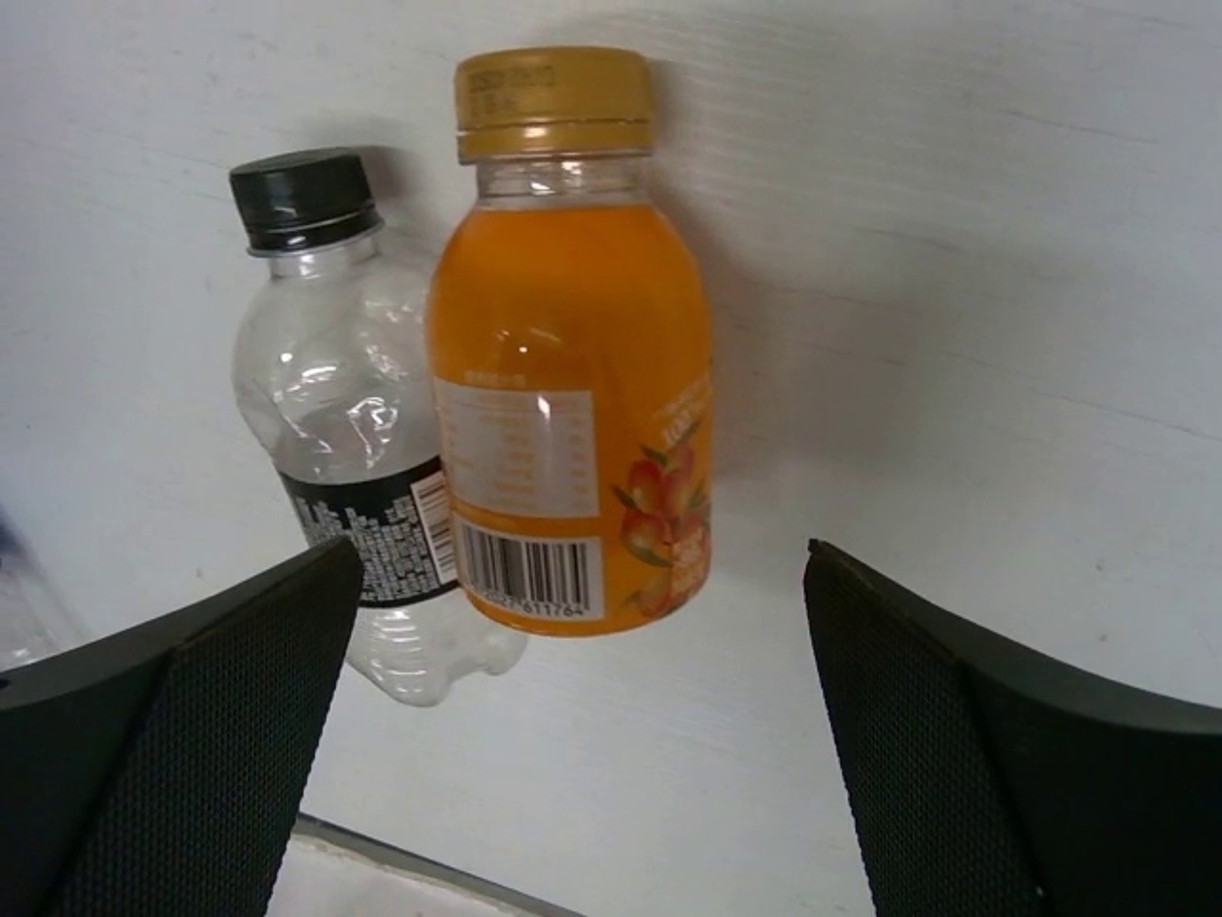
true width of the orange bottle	5.9 cm.
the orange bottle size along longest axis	11.5 cm.
